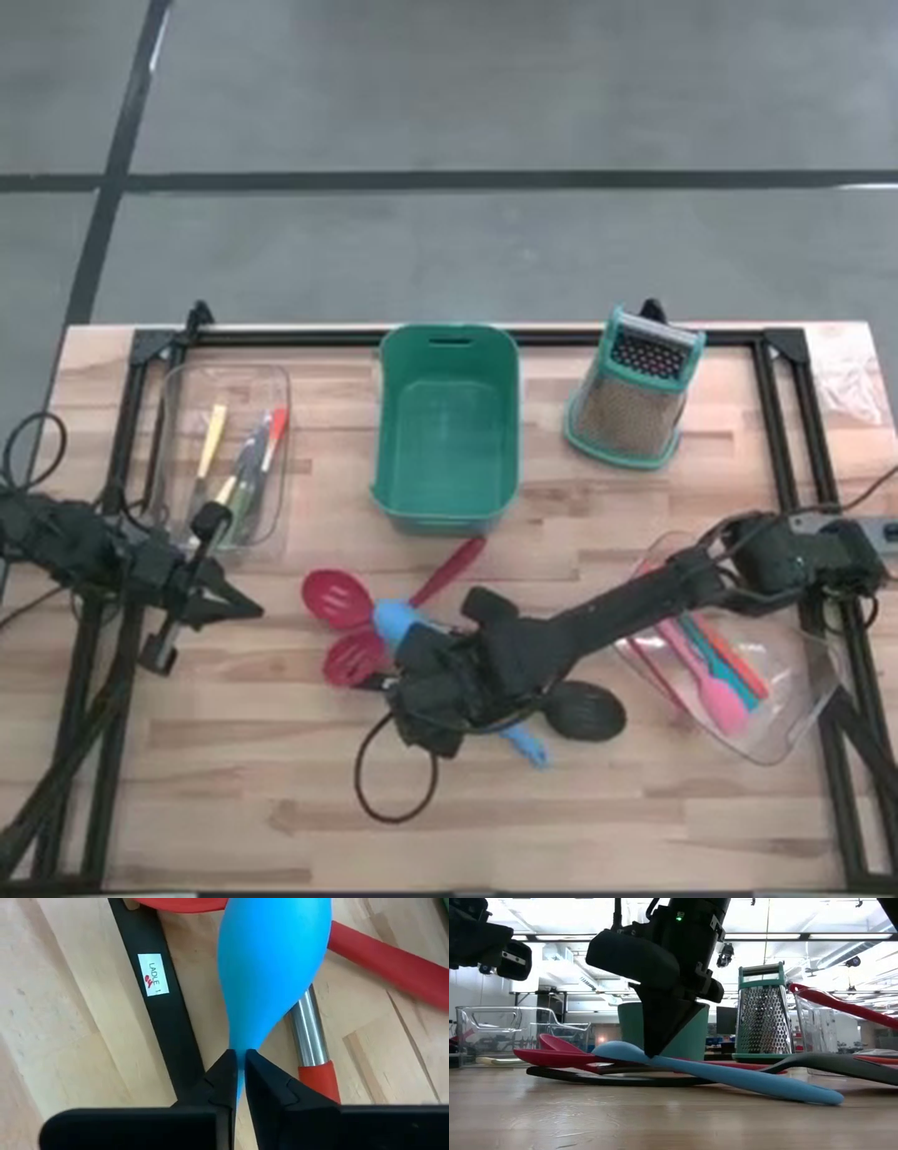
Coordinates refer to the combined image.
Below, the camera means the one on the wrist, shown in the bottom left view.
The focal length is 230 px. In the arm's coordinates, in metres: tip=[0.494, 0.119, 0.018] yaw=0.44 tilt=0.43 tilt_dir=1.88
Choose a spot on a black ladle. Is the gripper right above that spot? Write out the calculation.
Black ladle: pixel (158, 1003)
Going straight down, the gripper lands at: (238, 1057)
Gap right in the image ≈ -0.045 m
Gap up in the image ≈ 0.031 m
Image right, in the arm's axes = (cos(yaw), sin(yaw)) = (cos(0.44), sin(0.44)) = (0.905, 0.426)
Image up, in the arm's axes = (-sin(yaw), cos(yaw)) = (-0.426, 0.905)
Move = gap right · image right + gap up · image up = -0.045 · (0.905, 0.426) + 0.031 · (-0.426, 0.905) = (-0.054, 0.009) m
Goal = tip + move = (0.494, 0.119) + (-0.054, 0.009) = (0.440, 0.128) m
Distance to move = √((-0.054)² + 0.009²) = 0.055 m
Lined up (within 0.02 m)? 0.055 ≥ 0.02, so no
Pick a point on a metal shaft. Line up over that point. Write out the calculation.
Metal shaft: pixel (308, 1038)
Going straight down, the gripper lands at: (238, 1057)
Gap right in the image ≈ 0.039 m
Gap up in the image ≈ 0.012 m
Image right, in the arm's axes = (cos(yaw), sin(yaw)) = (cos(0.44), sin(0.44)) = (0.905, 0.426)
Image up, in the arm's axes = (-sin(yaw), cos(yaw)) = (-0.426, 0.905)
Move = gap right · image right + gap up · image up = 0.039 · (0.905, 0.426) + 0.012 · (-0.426, 0.905) = (0.030, 0.027) m
Goal = tip + move = (0.494, 0.119) + (0.030, 0.027) = (0.524, 0.146) m
Distance to move = √(0.030² + 0.027²) = 0.040 m
Already lined up (within 0.02 m)? 0.040 ≥ 0.02, so no
